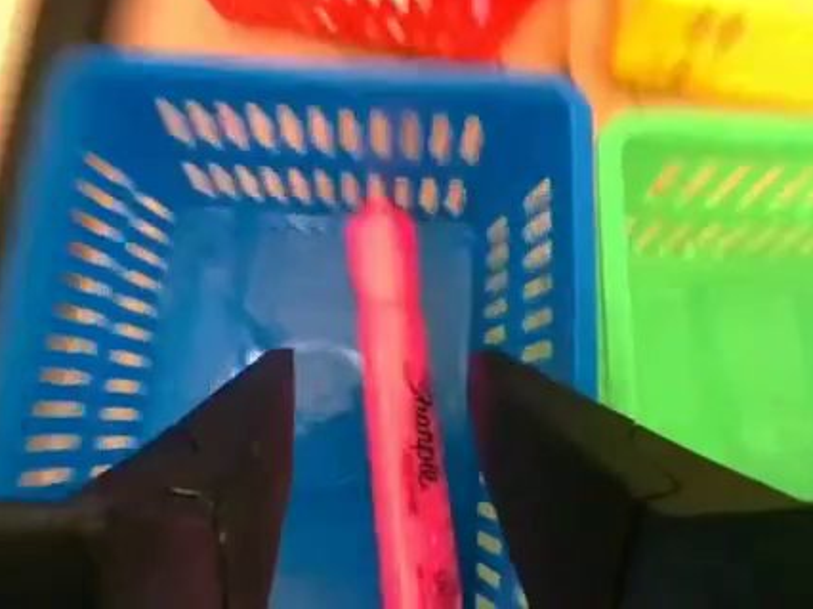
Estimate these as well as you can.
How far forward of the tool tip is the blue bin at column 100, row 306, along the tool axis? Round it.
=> Close to 4 centimeters.
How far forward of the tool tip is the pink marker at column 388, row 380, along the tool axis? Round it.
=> Close to 4 centimeters.
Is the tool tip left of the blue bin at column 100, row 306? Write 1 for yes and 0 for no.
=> 0
